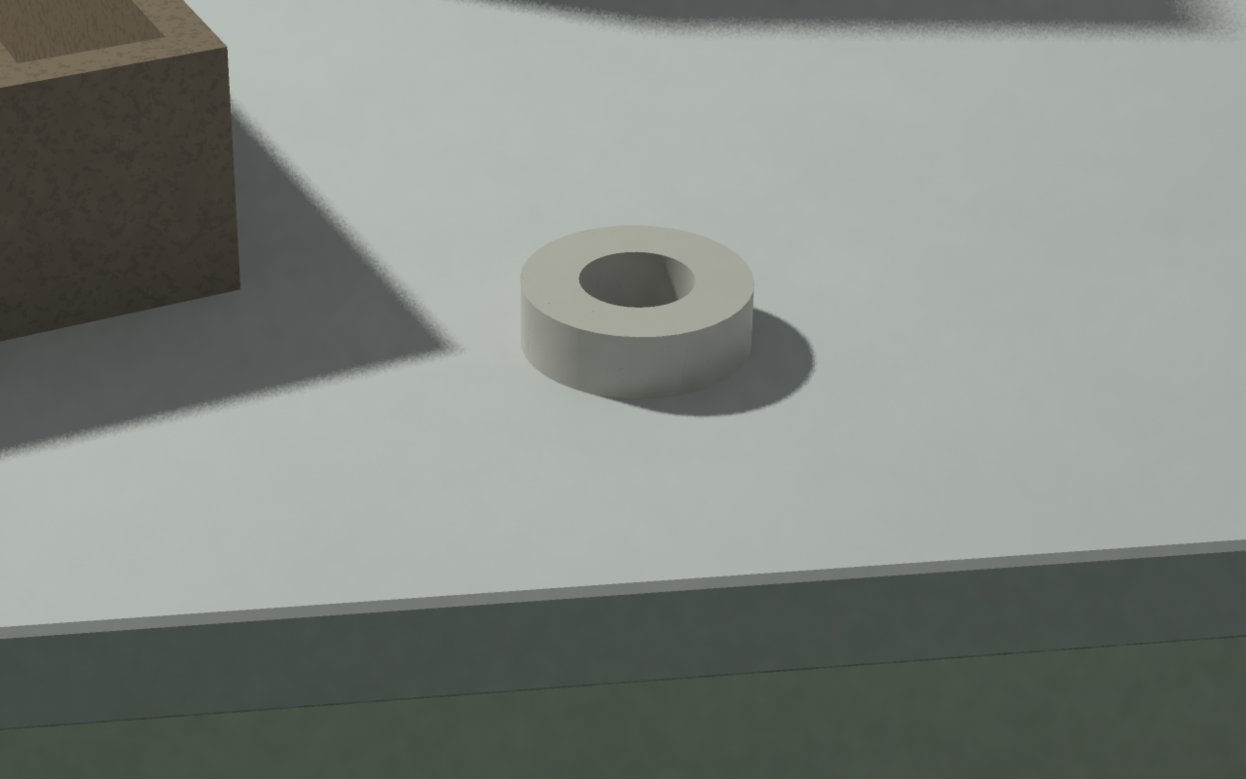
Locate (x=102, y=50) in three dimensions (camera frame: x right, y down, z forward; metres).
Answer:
(-0.141, -0.092, 0.797)

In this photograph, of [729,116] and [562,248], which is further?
[729,116]

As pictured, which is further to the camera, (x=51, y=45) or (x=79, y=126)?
(x=51, y=45)

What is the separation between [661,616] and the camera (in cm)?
71.9

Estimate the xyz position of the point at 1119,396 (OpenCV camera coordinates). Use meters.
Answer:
(0.134, 0.002, 0.796)

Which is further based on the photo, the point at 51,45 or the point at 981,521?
the point at 51,45

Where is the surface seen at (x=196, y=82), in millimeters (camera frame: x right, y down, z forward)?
(-116, -83, 801)

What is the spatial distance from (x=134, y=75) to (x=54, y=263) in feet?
0.19

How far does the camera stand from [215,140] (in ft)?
2.67

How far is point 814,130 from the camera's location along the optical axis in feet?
3.07

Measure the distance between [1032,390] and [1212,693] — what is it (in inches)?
45.59

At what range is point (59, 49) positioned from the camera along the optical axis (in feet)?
2.98

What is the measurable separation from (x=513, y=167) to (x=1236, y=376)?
0.23 metres

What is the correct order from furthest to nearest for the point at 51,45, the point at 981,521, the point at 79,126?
the point at 51,45
the point at 79,126
the point at 981,521

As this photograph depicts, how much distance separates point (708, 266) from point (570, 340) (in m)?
0.05

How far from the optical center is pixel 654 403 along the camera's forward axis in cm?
78.8

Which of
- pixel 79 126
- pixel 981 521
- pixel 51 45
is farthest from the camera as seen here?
pixel 51 45

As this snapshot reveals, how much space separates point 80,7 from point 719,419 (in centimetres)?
24.2

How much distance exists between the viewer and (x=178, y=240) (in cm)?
82.2

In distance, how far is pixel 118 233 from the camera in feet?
2.66

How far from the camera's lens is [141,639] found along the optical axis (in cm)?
70.0

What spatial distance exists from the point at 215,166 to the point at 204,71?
2.9 centimetres

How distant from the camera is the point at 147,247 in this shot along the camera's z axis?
2.684 feet
